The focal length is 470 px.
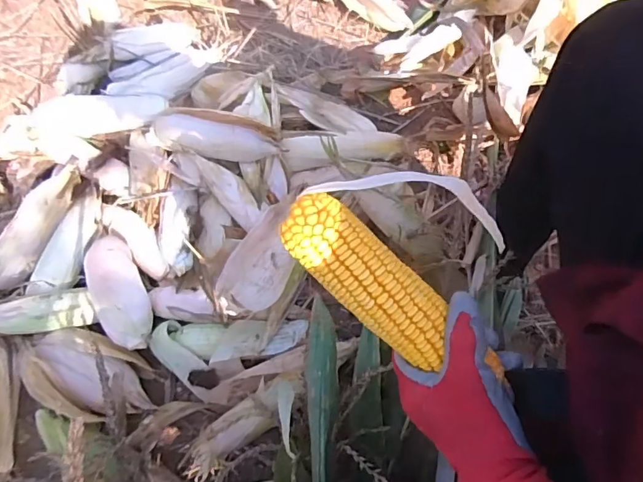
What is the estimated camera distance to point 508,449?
11.37 inches

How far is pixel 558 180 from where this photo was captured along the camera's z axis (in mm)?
553

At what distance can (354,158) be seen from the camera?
2.746 ft

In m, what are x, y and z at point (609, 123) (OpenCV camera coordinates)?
(0.312, -0.128, 0.489)

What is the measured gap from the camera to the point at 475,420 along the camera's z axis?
0.970 ft

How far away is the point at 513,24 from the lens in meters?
0.884

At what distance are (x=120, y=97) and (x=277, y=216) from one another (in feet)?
1.407

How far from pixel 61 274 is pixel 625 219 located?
82.3cm

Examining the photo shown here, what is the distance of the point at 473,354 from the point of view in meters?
0.302

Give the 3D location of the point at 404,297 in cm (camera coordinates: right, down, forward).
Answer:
(5.8, 3.9, 32.7)

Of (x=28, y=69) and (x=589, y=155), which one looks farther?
(x=28, y=69)

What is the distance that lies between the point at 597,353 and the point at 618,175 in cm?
31.1

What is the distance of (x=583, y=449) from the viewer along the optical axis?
0.918 ft

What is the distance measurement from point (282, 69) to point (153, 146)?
11.39 inches

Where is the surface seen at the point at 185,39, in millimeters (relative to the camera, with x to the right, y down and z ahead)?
(-295, -440, 1059)

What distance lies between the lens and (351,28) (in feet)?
3.496

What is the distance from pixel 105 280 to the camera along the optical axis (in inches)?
27.92

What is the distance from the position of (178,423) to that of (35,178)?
0.623 metres

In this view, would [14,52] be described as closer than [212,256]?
No

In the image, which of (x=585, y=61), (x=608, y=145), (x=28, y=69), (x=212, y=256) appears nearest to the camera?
(x=585, y=61)

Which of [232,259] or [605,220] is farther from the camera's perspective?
[232,259]

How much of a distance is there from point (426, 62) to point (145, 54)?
58.7 centimetres

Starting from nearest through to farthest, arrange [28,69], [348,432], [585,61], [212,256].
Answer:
[585,61]
[348,432]
[212,256]
[28,69]
